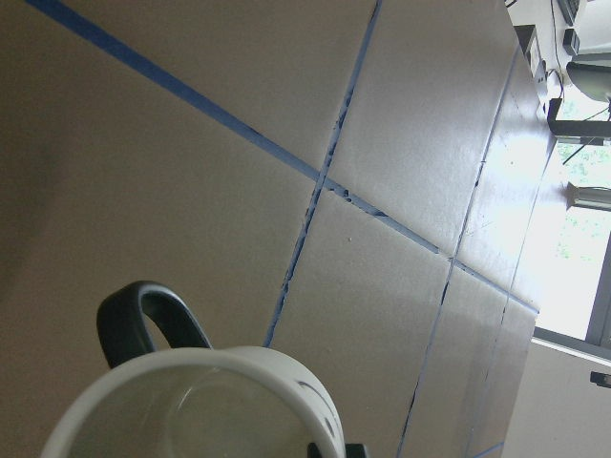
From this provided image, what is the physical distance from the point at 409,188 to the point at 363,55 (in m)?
0.189

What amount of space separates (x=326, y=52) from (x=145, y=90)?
183 mm

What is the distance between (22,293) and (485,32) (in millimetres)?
664

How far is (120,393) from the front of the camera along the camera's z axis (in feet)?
0.403

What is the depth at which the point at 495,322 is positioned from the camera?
3.250ft

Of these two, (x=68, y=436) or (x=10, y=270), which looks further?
(x=10, y=270)

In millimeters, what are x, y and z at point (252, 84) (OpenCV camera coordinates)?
(-41, -113, 342)

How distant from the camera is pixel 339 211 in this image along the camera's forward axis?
0.461 metres

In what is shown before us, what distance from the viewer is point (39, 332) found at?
260 millimetres

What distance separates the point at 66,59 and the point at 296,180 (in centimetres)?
20.8

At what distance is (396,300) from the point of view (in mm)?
602

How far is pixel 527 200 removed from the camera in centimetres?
99.0

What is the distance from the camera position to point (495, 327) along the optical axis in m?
0.999

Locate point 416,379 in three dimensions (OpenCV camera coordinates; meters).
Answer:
(0.177, 0.237, 0.707)

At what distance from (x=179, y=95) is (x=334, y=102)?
0.554 feet

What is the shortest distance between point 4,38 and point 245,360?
0.210 metres

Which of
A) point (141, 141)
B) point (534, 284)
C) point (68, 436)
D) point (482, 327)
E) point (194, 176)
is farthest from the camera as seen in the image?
point (534, 284)

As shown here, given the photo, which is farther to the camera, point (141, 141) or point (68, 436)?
point (141, 141)

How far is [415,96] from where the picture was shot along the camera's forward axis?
53.2cm

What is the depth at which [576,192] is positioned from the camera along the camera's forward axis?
1.386 meters

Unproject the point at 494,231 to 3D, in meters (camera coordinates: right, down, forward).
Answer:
(0.363, 0.001, 0.853)

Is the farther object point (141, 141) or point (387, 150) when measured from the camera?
point (387, 150)

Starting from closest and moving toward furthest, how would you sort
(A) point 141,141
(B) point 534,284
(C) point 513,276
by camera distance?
1. (A) point 141,141
2. (C) point 513,276
3. (B) point 534,284
